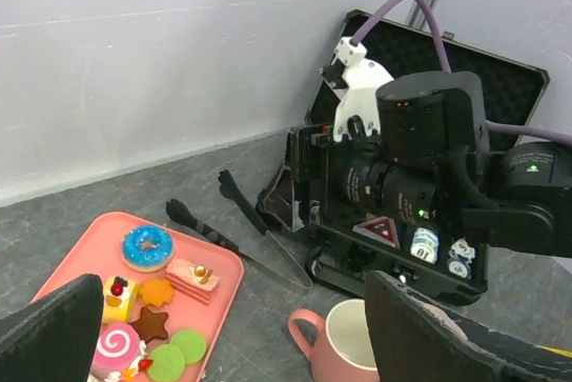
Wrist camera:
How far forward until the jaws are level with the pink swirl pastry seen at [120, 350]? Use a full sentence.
Along where the gripper points, the separation between its tips and the pink swirl pastry seen at [120, 350] is 12.6 centimeters.
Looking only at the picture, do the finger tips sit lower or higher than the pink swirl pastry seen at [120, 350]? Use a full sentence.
In the picture, the finger tips appear higher than the pink swirl pastry seen at [120, 350].
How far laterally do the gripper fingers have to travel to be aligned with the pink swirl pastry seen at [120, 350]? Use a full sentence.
Measured left/right from the fingertips, the pink swirl pastry seen at [120, 350] sits 12.3 centimeters to the left.
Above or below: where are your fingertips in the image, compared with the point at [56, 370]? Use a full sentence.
The fingertips appear above the point at [56, 370] in the image.
